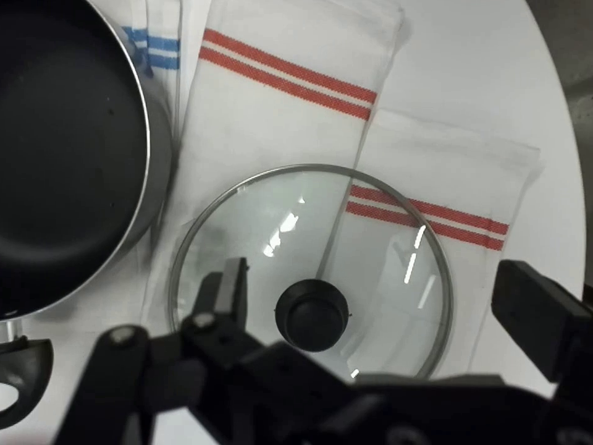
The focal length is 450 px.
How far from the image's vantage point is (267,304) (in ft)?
1.324

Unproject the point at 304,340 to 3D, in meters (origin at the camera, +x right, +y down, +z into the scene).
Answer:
(0.006, 0.094, 0.360)

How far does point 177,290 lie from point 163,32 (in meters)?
0.218

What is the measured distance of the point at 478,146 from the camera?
1.277ft

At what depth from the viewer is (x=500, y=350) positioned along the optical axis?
0.419 m

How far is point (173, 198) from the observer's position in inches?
15.23

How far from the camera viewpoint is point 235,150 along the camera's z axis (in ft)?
1.259

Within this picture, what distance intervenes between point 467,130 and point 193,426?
0.364m

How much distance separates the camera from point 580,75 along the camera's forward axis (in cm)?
114.9

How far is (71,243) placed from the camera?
39.0 cm

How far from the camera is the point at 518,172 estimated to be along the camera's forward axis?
15.50 inches

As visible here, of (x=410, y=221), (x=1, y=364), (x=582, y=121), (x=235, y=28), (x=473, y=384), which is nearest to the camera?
(x=473, y=384)

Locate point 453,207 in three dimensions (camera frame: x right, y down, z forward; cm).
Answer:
(13.6, -1.3, 39.8)

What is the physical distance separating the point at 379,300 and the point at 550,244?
15.9 cm

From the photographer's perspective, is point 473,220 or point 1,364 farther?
point 473,220

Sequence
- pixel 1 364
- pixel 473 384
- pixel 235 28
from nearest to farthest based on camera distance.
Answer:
pixel 473 384 < pixel 1 364 < pixel 235 28

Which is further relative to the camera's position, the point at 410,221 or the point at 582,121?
the point at 582,121

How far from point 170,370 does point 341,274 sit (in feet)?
0.994

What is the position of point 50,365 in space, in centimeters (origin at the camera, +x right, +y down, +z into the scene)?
(-16.9, 9.8, 30.7)

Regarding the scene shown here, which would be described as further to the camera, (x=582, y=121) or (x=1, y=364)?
(x=582, y=121)

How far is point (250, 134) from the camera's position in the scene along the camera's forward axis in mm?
383

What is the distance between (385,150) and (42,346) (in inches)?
11.82

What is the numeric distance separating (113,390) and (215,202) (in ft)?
1.002
